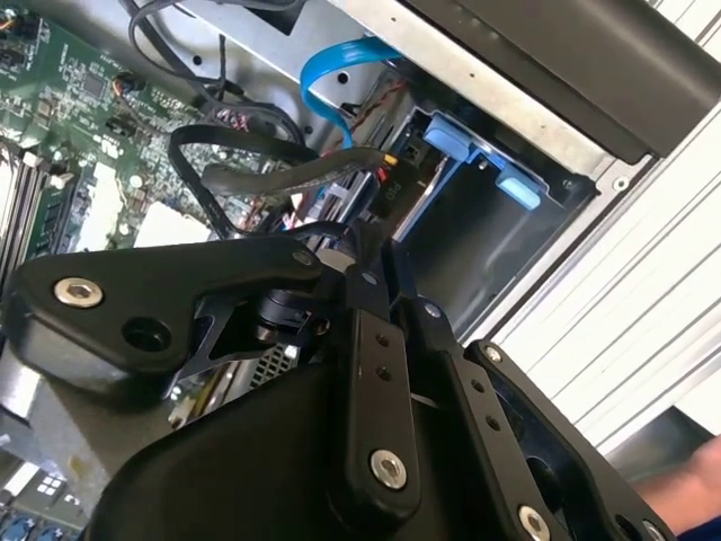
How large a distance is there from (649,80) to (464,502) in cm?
12.9

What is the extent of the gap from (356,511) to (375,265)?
0.08 meters

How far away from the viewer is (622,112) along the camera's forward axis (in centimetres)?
13.3

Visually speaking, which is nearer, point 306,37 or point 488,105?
point 488,105

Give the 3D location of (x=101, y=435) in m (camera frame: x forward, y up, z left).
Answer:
(0.064, -0.024, 0.037)

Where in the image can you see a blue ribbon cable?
[339,62]

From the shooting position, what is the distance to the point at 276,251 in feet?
0.36

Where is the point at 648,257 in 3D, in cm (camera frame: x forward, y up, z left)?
(33.2, 0.8, -21.7)

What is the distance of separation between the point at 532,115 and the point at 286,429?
0.384 ft

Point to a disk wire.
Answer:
(272, 169)

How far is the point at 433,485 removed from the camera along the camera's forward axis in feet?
0.24

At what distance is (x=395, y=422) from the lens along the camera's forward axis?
7.5 centimetres

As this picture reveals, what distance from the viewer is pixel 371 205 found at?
171 millimetres

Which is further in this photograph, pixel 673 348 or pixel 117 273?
pixel 673 348

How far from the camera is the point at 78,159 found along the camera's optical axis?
30.8 centimetres

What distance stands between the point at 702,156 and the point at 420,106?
0.833 feet

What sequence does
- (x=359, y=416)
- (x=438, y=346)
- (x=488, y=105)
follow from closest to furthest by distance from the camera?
1. (x=359, y=416)
2. (x=438, y=346)
3. (x=488, y=105)

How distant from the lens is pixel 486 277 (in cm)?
20.1

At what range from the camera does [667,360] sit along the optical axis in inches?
14.86
